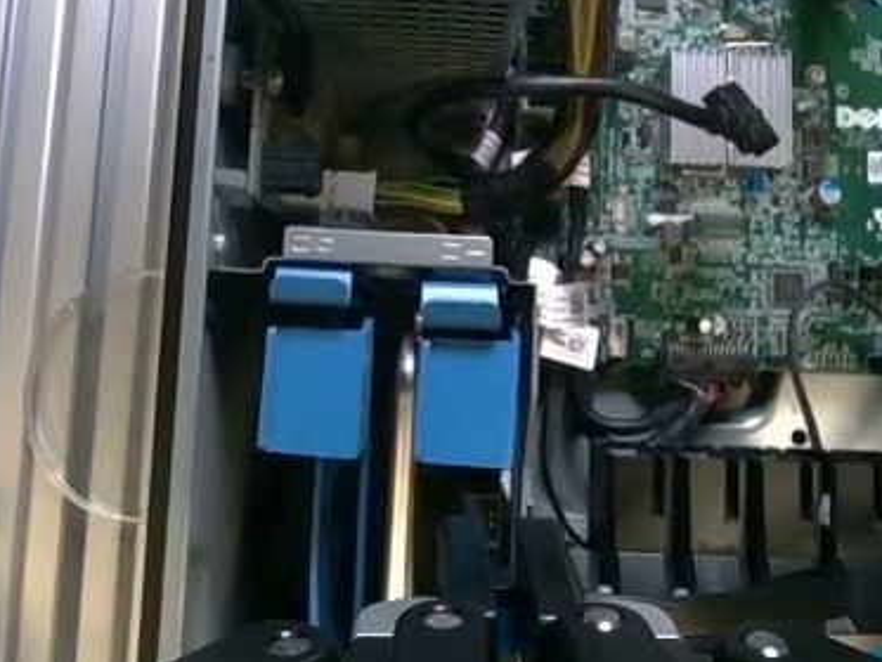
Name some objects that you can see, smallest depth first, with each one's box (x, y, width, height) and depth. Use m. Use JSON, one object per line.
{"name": "black power connector", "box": [702, 80, 78, 76], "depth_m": 0.276}
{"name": "silver heatsink", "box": [667, 47, 128, 123], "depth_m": 0.329}

